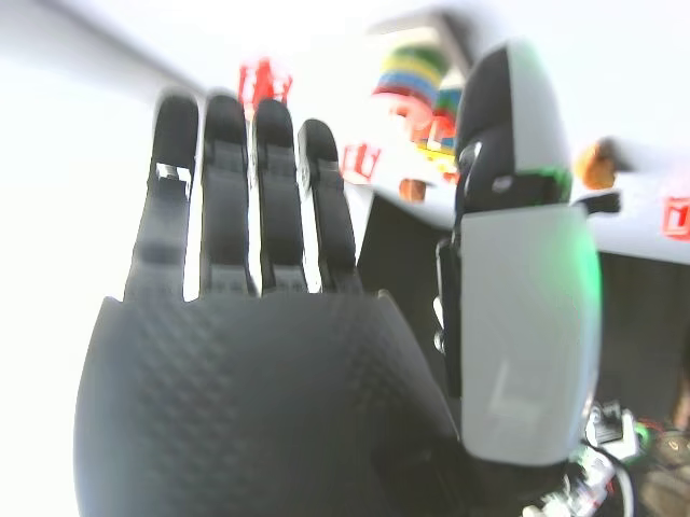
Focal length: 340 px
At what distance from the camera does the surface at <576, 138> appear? 29.7 centimeters.
